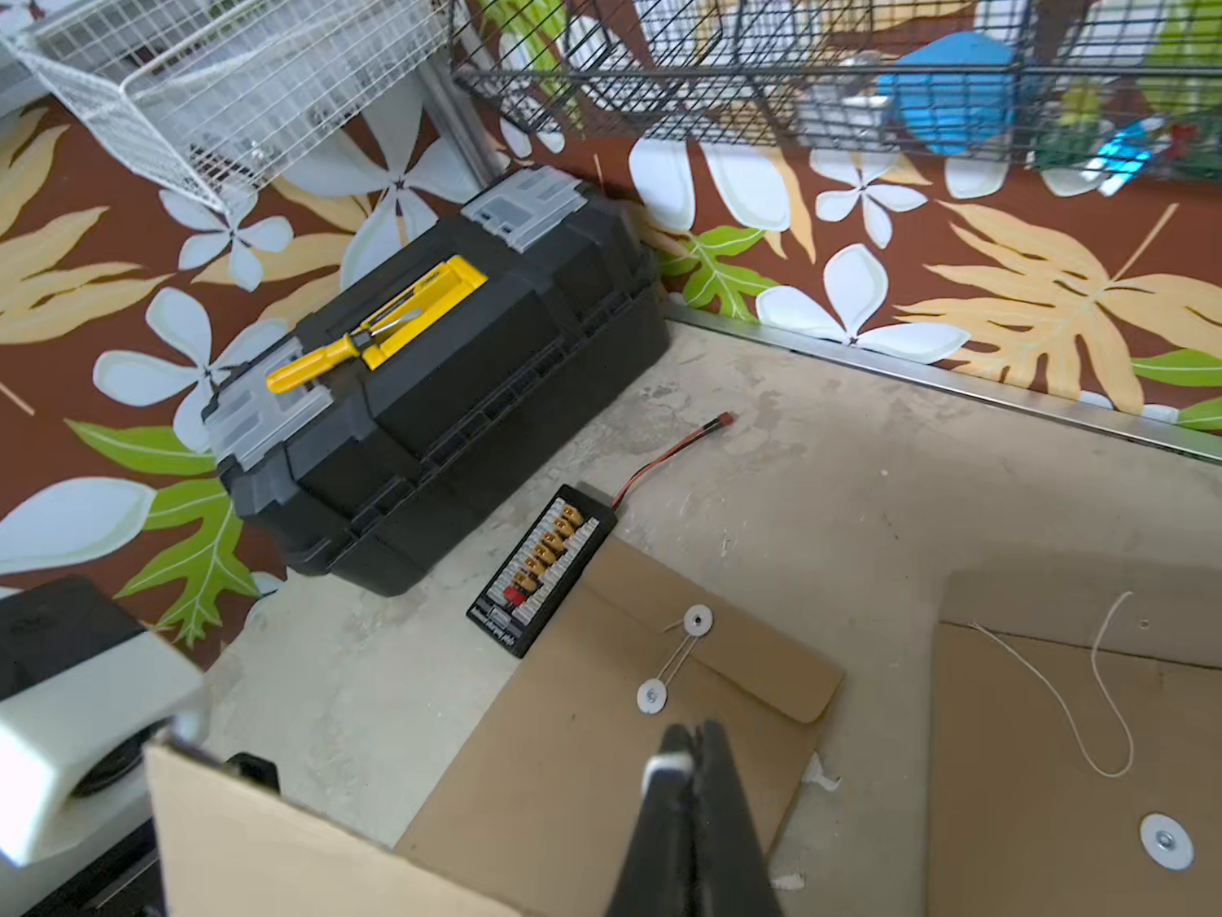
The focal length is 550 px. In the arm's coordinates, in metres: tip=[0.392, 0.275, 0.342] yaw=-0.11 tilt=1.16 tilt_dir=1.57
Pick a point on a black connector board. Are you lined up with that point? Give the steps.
Black connector board: pixel (541, 568)
Going straight down, the gripper lands at: (824, 876)
Gap right in the image ≈ -0.217 m
Gap up in the image ≈ 0.209 m
Image right, in the arm's axes = (cos(yaw), sin(yaw)) = (cos(-0.11), sin(-0.11)) = (0.994, -0.110)
Image up, in the arm's axes = (-sin(yaw), cos(yaw)) = (0.110, 0.994)
Move = gap right · image right + gap up · image up = -0.217 · (0.994, -0.110) + 0.209 · (0.110, 0.994) = (-0.193, 0.232) m
Goal = tip + move = (0.392, 0.275) + (-0.193, 0.232) = (0.199, 0.507) m
Length of the move = √((-0.193)² + 0.232²) = 0.302 m
Lined up (within 0.02 m)? 0.302 ≥ 0.02, so no
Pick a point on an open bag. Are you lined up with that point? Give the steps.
Open bag: pixel (1180, 801)
Going straight down, the gripper lands at: (824, 876)
Gap right in the image ≈ 0.207 m
Gap up in the image ≈ 0.030 m
Image right, in the arm's axes = (cos(yaw), sin(yaw)) = (cos(-0.11), sin(-0.11)) = (0.994, -0.110)
Image up, in the arm's axes = (-sin(yaw), cos(yaw)) = (0.110, 0.994)
Move = gap right · image right + gap up · image up = 0.207 · (0.994, -0.110) + 0.030 · (0.110, 0.994) = (0.209, 0.007) m
Goal = tip + move = (0.392, 0.275) + (0.209, 0.007) = (0.601, 0.282) m
Length of the move = √(0.209² + 0.007²) = 0.209 m
Lined up (within 0.02 m)? 0.209 ≥ 0.02, so no
